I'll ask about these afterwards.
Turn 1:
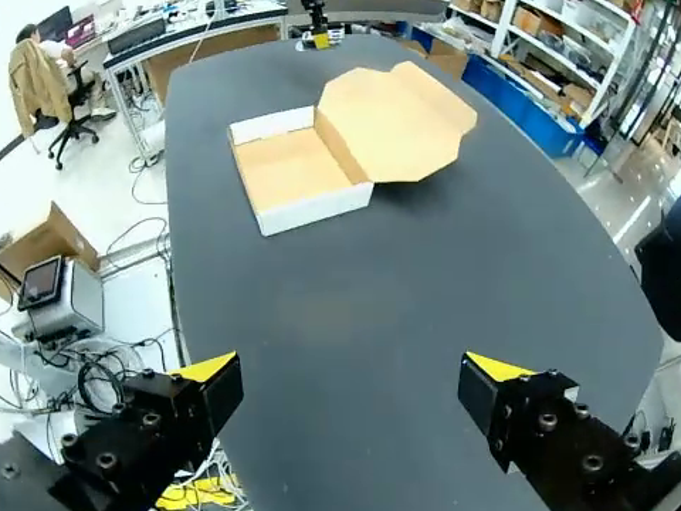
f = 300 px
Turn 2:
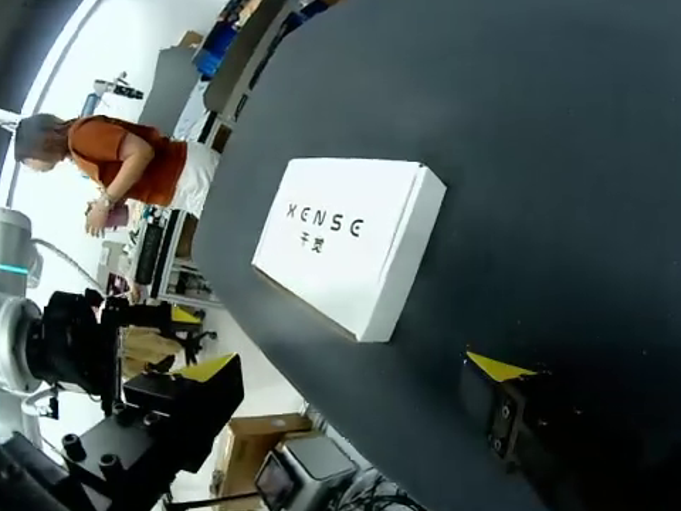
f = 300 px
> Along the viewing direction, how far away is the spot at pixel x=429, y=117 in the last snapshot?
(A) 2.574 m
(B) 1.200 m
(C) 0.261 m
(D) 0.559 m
C
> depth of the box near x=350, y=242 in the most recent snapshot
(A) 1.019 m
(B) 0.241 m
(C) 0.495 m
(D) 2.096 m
B
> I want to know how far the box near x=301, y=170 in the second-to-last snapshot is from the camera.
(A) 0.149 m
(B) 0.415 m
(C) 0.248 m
B
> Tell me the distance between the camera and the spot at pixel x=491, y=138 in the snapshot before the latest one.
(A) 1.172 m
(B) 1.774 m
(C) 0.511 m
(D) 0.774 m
C
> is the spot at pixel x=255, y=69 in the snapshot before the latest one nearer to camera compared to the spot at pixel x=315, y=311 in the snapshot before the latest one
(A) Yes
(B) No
B
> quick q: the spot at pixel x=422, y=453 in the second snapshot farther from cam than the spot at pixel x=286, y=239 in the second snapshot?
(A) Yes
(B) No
B
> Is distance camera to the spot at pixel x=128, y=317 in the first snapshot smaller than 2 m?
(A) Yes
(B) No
A
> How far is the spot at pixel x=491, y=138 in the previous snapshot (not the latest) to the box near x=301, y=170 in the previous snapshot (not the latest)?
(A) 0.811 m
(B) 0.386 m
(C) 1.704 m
B
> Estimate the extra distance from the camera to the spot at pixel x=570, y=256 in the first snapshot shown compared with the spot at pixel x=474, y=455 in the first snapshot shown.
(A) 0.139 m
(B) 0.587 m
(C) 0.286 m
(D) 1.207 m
A
